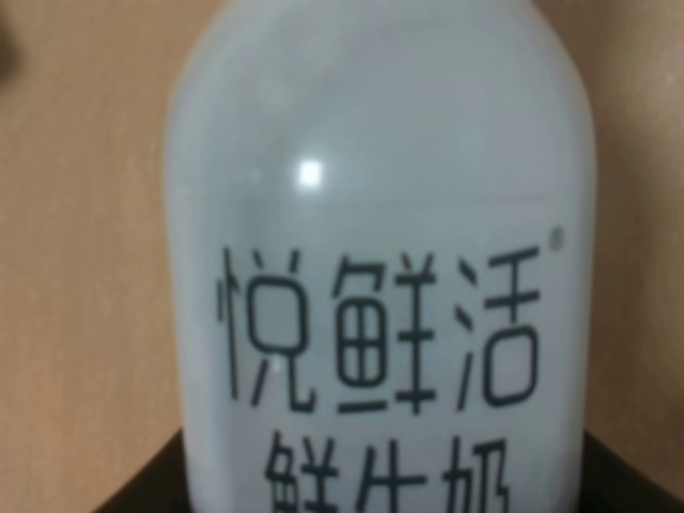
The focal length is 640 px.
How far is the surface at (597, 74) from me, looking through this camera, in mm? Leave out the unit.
149
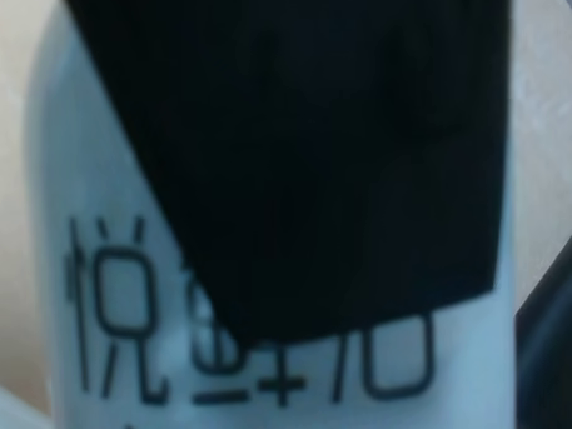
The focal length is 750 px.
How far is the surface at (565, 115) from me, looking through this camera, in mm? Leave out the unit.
435
